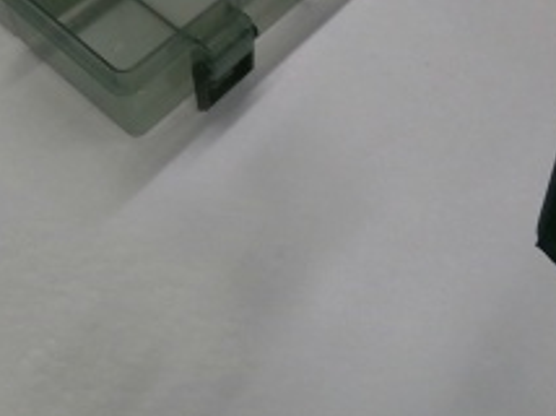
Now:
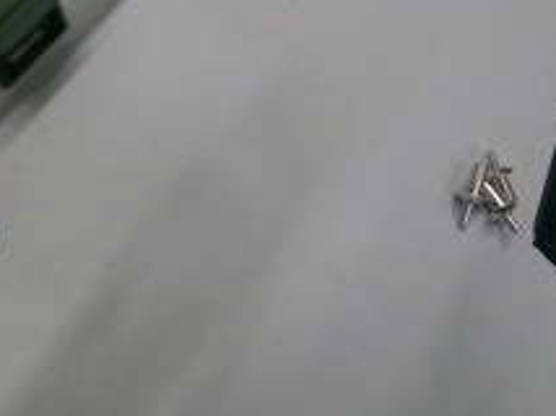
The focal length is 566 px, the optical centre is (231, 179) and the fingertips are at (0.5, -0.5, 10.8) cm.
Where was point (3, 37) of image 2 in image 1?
[218, 68]
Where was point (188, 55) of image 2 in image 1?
[344, 98]
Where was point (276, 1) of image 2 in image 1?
[415, 61]
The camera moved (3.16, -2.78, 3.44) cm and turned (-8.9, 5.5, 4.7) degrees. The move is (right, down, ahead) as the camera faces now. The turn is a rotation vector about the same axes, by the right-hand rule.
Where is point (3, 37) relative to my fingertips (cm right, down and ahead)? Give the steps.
In image 1: (218, 68)
Lens distortion: small
With the camera's turn undone = (218, 68) rotated by (8.9, -5.5, -4.7) degrees = (148, -24)
Parallax in x = 148 - 3 = 145 px
Pixels from centre = 148 - 231 = -83 px
Depth = (focal length * move right - pixels from centre * move ahead) / parallax = (566 * 3.16 - (-83) * 3.44) / 145 = (1788.56 - (-285.52)) / 145 = 2074.08 / 145 = 14.3 cm
Right of the camera = (x - centre x) * depth / focal length = (3 - 231) * 14.3 / 566 = -5.8 cm
Down from the camera = (y - centre y) * depth / focal length = (37 - 179) * 14.3 / 566 = -3.6 cm
From the fingertips = (right, down, depth) - fingertips = (-5.8, -3.6, 14.3) - (0.5, -0.5, 10.8) = (-6.3, -3.1, 3.5) cm
Is that point where the fingertips would close? no
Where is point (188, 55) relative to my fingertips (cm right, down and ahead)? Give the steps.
In image 1: (344, 98)
Lens distortion: small
With the camera's turn undone = (344, 98) rotated by (8.9, -5.5, -4.7) degrees = (281, 0)
Parallax in x = 281 - 188 = 93 px
Pixels from centre = 281 - 231 = 50 px
Depth = (focal length * move right - pixels from centre * move ahead) / parallax = (566 * 3.16 - 50 * 3.44) / 93 = (1788.56 - 172) / 93 = 1616.56 / 93 = 17.4 cm
Right of the camera = (x - centre x) * depth / focal length = (188 - 231) * 17.4 / 566 = -1.3 cm
Down from the camera = (y - centre y) * depth / focal length = (55 - 179) * 17.4 / 566 = -3.8 cm
From the fingertips = (right, down, depth) - fingertips = (-1.3, -3.8, 17.4) - (0.5, -0.5, 10.8) = (-1.8, -3.3, 6.6) cm
Is that point where the fingertips would close? no
